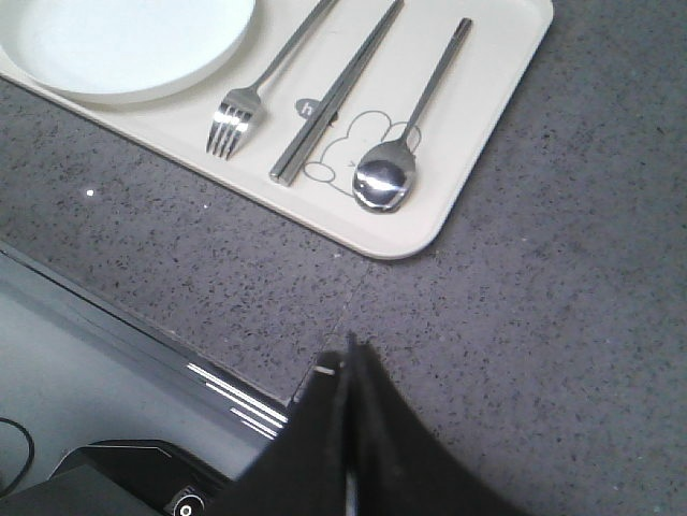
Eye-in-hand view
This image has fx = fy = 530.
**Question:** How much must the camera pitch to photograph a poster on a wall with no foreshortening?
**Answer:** About 64 degrees.

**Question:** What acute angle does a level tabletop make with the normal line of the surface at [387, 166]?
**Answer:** About 77 degrees.

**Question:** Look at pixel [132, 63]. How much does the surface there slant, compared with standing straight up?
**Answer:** About 88 degrees.

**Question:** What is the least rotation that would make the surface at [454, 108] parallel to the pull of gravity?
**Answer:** About 89 degrees.

